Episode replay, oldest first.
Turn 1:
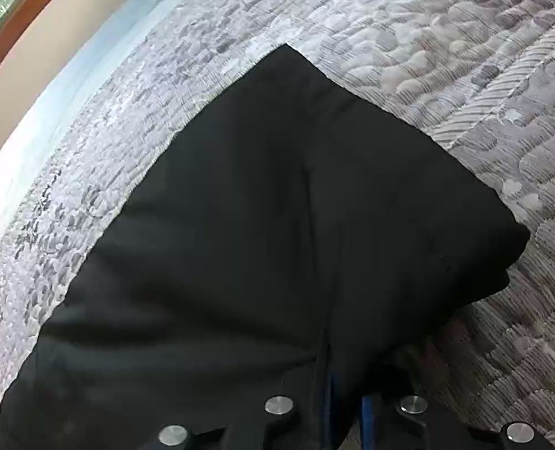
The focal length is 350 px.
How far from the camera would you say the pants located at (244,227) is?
approximately 17.1 centimetres

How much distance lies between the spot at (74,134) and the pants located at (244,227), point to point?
approximately 52.7 centimetres

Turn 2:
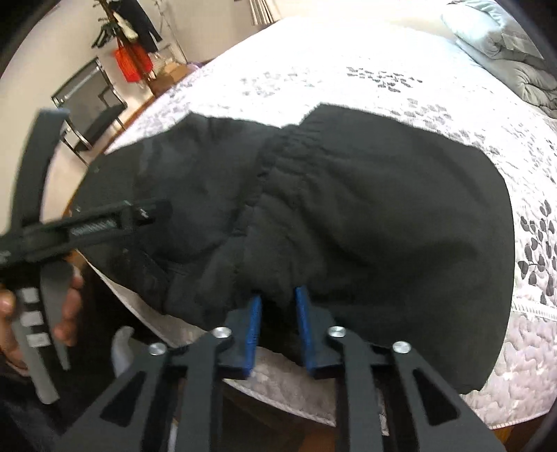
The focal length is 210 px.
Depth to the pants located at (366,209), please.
approximately 13.2 centimetres

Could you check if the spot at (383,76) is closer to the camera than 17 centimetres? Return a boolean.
false

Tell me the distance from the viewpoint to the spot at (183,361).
approximately 6.3 centimetres

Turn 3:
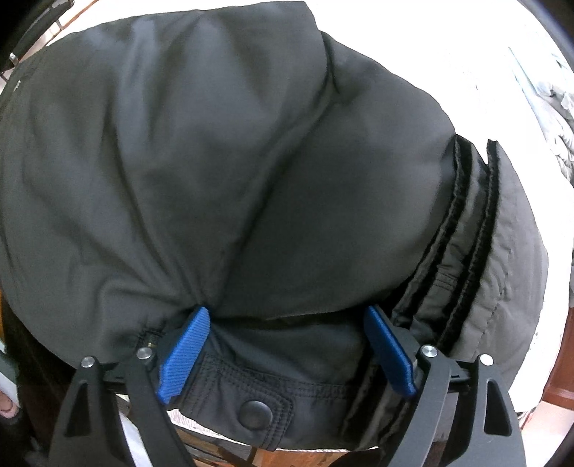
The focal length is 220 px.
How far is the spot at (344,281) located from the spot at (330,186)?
approximately 5.2 centimetres

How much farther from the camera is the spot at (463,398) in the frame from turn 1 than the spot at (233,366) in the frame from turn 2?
4.5 centimetres

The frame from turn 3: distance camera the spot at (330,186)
approximately 11.9 centimetres

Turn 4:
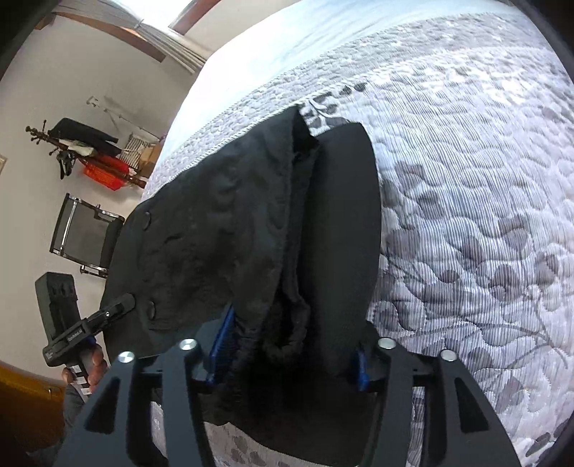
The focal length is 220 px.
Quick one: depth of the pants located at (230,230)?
approximately 12.1 centimetres

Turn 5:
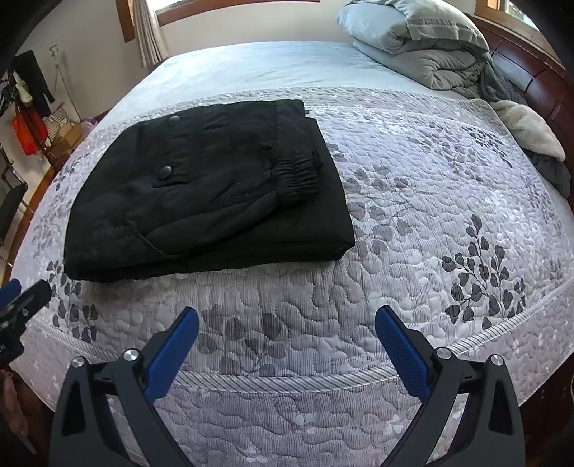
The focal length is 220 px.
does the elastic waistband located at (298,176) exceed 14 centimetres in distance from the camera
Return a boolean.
true

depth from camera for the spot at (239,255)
approximately 19.6 centimetres

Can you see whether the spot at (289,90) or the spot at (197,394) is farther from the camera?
the spot at (289,90)

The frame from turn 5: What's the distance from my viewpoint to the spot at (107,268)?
approximately 17.4 centimetres

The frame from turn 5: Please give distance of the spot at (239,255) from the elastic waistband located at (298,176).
approximately 8.9 centimetres

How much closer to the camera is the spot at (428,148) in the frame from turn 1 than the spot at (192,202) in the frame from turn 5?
4.3 centimetres

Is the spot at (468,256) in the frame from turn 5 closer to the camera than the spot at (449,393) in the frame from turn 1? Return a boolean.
false

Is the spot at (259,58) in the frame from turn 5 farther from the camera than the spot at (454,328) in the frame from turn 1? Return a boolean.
true

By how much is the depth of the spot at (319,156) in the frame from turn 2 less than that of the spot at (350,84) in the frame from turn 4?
3.5 centimetres

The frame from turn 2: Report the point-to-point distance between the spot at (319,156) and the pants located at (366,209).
approximately 6.0 centimetres

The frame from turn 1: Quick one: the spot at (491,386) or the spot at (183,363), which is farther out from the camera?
the spot at (183,363)

